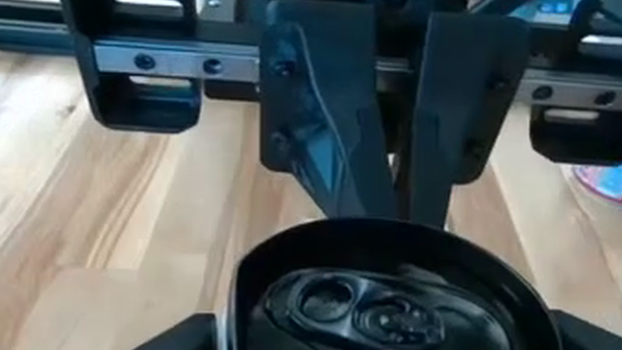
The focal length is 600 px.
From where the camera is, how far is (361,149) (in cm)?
14.8

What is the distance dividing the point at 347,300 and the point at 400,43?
10.3 cm

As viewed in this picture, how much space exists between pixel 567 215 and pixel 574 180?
0.149 ft

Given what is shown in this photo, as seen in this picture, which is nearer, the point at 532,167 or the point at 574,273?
the point at 574,273

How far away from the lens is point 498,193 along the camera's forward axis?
408 mm

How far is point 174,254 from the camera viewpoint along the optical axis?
33.3 cm

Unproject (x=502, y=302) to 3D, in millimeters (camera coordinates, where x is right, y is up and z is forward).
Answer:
(34, -22, 103)

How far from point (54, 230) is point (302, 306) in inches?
11.19

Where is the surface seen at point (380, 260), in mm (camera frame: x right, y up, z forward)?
(13, -16, 112)

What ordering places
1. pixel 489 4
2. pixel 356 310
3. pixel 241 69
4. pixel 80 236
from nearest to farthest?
pixel 356 310 → pixel 241 69 → pixel 80 236 → pixel 489 4

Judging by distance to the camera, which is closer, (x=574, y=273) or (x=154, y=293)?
(x=154, y=293)

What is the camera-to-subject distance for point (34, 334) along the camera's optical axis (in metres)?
0.279

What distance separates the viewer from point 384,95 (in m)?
0.184

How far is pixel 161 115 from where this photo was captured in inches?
8.12

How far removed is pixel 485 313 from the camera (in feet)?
0.330

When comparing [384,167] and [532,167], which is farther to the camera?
[532,167]

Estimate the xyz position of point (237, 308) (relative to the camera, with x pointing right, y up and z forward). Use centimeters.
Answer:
(-1.2, -2.2, 9.7)

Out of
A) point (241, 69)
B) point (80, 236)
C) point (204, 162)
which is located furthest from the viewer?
point (204, 162)

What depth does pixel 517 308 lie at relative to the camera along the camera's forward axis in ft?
0.330

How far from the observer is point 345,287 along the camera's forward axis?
10.3 cm

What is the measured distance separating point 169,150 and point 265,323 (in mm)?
341

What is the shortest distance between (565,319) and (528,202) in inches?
12.71

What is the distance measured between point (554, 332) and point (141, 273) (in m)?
0.262
